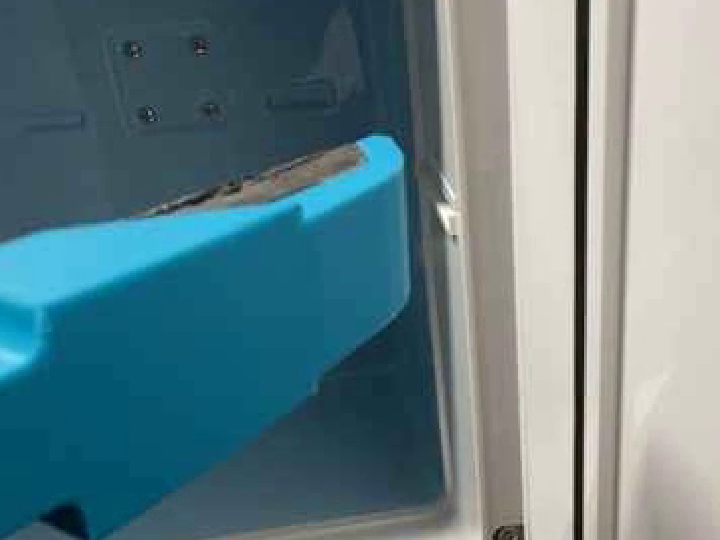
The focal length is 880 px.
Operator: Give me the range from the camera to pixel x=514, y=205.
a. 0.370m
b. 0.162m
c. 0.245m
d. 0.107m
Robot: c
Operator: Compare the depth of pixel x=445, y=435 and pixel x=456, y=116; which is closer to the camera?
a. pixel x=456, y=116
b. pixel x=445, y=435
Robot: a
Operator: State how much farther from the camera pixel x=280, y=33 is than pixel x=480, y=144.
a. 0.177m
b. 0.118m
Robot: a
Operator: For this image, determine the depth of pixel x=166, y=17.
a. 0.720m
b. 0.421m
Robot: b
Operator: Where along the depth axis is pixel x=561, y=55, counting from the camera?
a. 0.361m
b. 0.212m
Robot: b
